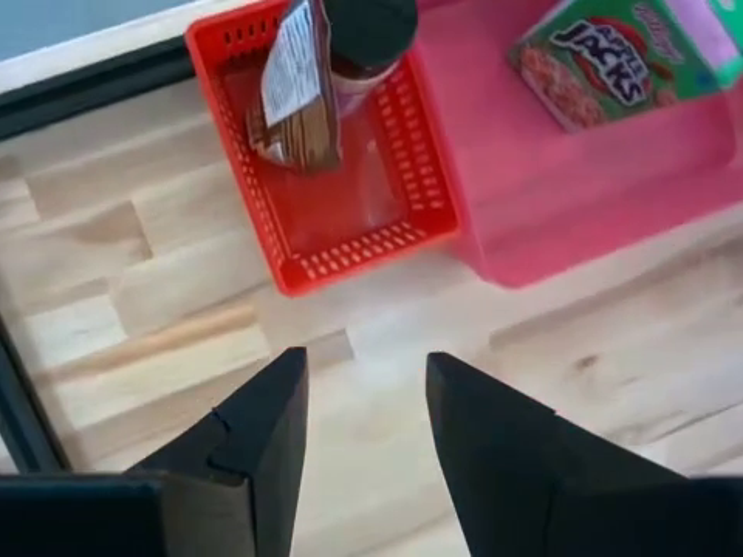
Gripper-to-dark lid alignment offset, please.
You point straight at the dark lid after moving 1.0 cm to the right and 8.7 cm up.
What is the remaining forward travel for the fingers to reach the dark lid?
The forward offset of the dark lid from the gripper's fingertips along the gripper's pointing direction is 14.0 cm.
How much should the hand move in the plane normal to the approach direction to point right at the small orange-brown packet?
To aim the arm at the small orange-brown packet, jog it 2.6 cm to the left and 4.6 cm up.
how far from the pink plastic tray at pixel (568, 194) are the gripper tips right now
The pink plastic tray lies roughly 30.7 cm from the fingertips.
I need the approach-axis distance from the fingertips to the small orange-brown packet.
Depth-wise, along the approach, the small orange-brown packet lies in front of the fingers by 16.3 cm.
